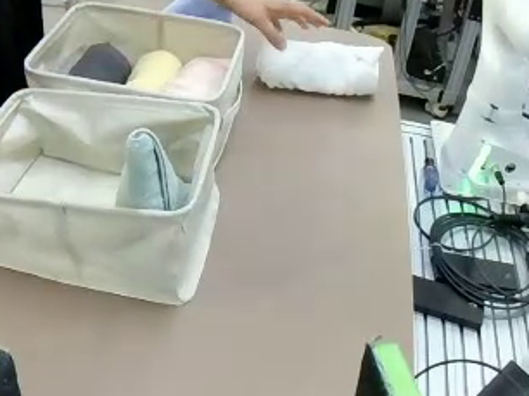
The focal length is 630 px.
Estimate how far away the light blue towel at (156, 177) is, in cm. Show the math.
Actual size ≈ 6.6 cm
Edges: (151, 210), (162, 147)
Size in pixels = √((162 - 151)² + (210 - 147)²) = 64 px
Distance from the camera = focal length × actual size / size in pixels = 630 × 6.6 / 64 = 65.0 cm
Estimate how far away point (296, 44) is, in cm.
103.7
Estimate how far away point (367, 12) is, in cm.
315.2
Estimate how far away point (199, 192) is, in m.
0.649
